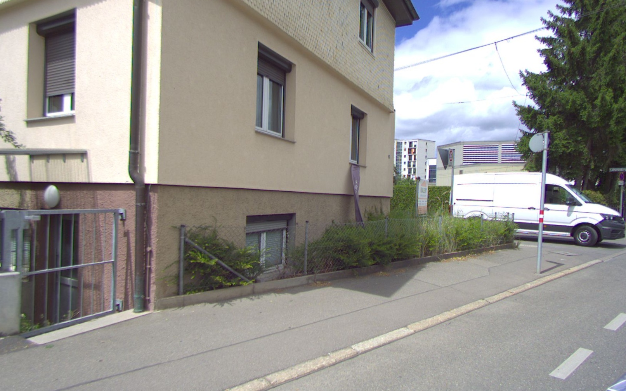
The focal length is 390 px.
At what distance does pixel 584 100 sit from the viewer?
21.5m

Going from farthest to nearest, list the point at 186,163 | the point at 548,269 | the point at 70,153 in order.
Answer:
the point at 548,269, the point at 70,153, the point at 186,163

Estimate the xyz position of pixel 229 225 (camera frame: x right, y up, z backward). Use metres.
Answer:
(-1.20, -0.43, -5.55)

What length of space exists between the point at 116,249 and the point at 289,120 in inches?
145

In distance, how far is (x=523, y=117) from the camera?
2571 cm

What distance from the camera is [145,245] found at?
4.49 metres

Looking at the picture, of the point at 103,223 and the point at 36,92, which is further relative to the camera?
the point at 36,92

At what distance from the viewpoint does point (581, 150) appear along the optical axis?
22.4 metres

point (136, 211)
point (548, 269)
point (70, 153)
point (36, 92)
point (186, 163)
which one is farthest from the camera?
point (548, 269)

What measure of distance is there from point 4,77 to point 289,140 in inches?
179

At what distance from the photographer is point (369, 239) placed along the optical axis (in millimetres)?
7159

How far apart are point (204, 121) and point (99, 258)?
2.16 metres

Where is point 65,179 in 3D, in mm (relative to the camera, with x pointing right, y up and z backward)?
(-3378, 207, -5232)

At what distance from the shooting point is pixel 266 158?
6.29 m

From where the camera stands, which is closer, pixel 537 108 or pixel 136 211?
pixel 136 211

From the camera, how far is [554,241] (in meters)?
13.8

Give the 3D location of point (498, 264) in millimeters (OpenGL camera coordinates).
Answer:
(4014, -1438, -8339)

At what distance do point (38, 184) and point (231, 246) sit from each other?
303cm

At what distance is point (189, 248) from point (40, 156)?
273 cm

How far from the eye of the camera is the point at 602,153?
23.2 metres

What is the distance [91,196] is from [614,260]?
11.9m

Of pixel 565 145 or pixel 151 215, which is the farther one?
pixel 565 145

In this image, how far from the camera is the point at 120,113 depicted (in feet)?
15.4
